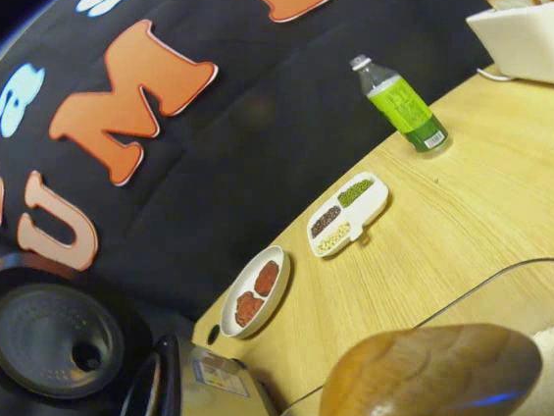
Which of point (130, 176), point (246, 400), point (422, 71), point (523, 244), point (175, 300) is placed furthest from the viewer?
point (175, 300)

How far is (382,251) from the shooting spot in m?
0.36

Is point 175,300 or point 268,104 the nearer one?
point 268,104

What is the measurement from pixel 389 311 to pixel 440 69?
1.912 ft

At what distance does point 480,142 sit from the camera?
1.175ft

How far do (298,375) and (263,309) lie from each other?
0.15 meters

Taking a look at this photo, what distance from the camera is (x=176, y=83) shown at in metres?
0.58

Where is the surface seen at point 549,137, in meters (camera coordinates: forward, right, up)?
(0.257, 0.298, 0.115)

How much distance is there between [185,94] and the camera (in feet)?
1.96

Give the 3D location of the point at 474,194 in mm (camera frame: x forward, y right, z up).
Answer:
(299, 213, 25)

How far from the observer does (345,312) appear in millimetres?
336

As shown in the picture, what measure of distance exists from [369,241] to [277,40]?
19.02 inches

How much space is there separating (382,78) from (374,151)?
10.40 inches

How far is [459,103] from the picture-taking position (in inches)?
19.29

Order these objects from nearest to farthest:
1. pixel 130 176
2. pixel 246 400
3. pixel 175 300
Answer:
pixel 246 400
pixel 130 176
pixel 175 300

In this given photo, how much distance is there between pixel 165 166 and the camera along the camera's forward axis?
0.66 meters

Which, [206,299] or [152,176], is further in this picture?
[206,299]

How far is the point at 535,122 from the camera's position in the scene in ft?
0.96

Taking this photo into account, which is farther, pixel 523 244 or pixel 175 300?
pixel 175 300

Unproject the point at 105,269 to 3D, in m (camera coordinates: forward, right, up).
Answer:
(0.744, -0.474, -0.149)

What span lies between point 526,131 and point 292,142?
43.8 cm

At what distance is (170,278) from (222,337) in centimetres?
25.8

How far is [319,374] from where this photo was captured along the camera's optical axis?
0.30 metres
